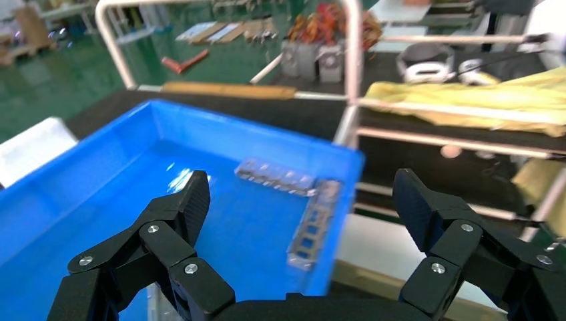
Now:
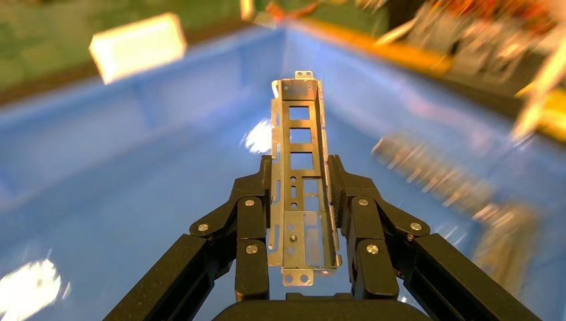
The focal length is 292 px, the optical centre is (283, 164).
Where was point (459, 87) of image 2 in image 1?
[301, 106]
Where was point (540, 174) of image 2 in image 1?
[328, 157]
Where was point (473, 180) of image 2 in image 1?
[303, 172]
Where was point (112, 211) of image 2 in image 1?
[38, 283]
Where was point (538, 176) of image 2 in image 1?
[328, 159]
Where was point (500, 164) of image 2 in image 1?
[310, 158]
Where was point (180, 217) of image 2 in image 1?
hidden
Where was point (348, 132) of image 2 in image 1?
[218, 165]
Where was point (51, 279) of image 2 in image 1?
out of view
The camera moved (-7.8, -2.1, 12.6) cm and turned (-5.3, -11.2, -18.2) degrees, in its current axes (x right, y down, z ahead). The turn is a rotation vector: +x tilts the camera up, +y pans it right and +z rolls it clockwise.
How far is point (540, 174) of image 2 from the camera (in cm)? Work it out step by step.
In image 1: (328, 157)
Lens distortion: small
Without the rotation = (328, 157) rotated by (5.3, 11.2, 18.2) degrees = (393, 154)
Parallax in x = 393 − 540 = -147 px
Pixels from centre = 393 − 283 = 110 px
Depth = (focal length × move right − pixels from centre × move ahead) / parallax = (292 × (-7.8) − 110 × 12.6) / (-147) = (-2277.6 − 1386) / (-147) = -3663.6 / (-147) = 24.9 cm
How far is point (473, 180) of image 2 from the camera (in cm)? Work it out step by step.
In image 1: (303, 172)
Lens distortion: small
Without the rotation = (303, 172) rotated by (5.3, 11.2, 18.2) degrees = (362, 160)
Parallax in x = 362 − 473 = -111 px
Pixels from centre = 362 − 283 = 79 px
Depth = (focal length × move right − pixels from centre × move ahead) / parallax = (292 × (-7.8) − 79 × 12.6) / (-111) = (-2277.6 − 995.4) / (-111) = -3273 / (-111) = 29.5 cm
